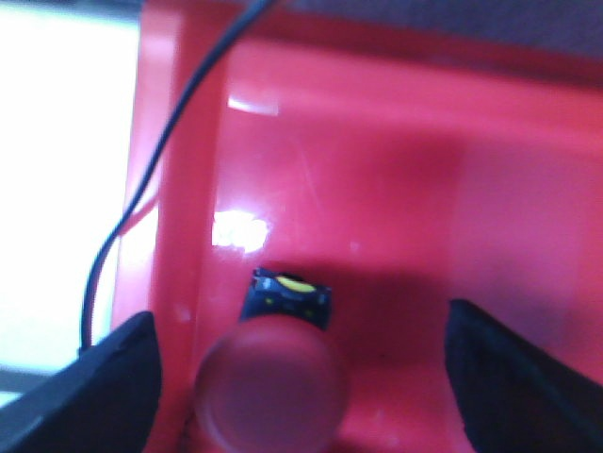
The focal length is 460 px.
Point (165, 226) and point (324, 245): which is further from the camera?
Point (324, 245)
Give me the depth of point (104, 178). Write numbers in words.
Eighteen centimetres
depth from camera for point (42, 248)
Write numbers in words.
Eighteen centimetres
